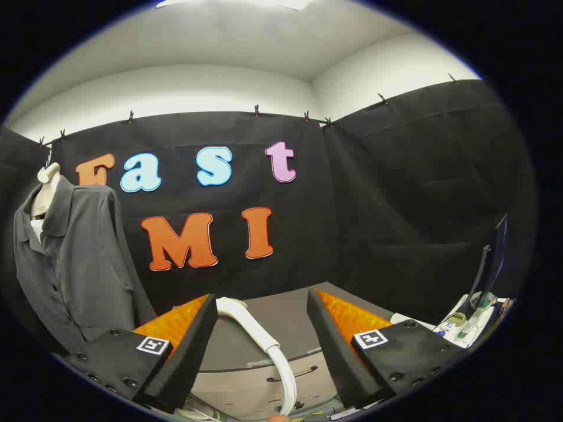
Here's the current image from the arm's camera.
The garment steamer seen at (x=255, y=327) sits 33.6 cm from the camera.
The distance between the lens and the grey table seen at (x=231, y=351) is 27.9 cm.
Comparing how far point (x=125, y=214) and point (x=401, y=220) are from the camera, the farther is point (x=401, y=220).
In this image, the depth of point (x=333, y=243) is roughly 131.1 cm.
Between point (x=221, y=165) and point (x=304, y=264), the object deeper in the scene is point (x=304, y=264).
The distance between the lens and point (x=209, y=271) is 95.5 cm.
The distance separating point (x=125, y=214) and the garment steamer seen at (x=255, y=327) is roughly 93.1 cm.
From where the picture was taken, point (x=220, y=101) is about 124.6 cm away.
